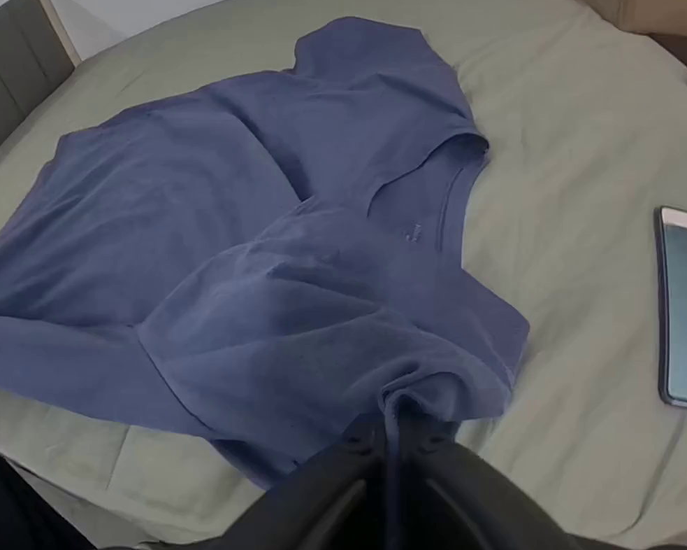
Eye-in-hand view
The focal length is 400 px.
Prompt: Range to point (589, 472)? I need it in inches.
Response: It's about 6.4 inches away.

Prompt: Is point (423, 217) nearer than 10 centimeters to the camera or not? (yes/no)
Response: No.

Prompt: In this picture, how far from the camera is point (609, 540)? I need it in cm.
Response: 14.1 centimeters from the camera.

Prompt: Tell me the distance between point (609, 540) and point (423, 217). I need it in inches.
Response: About 9.3 inches apart.

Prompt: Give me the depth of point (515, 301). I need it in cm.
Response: Estimated at 23.0 centimeters.

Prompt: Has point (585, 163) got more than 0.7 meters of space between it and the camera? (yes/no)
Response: No.

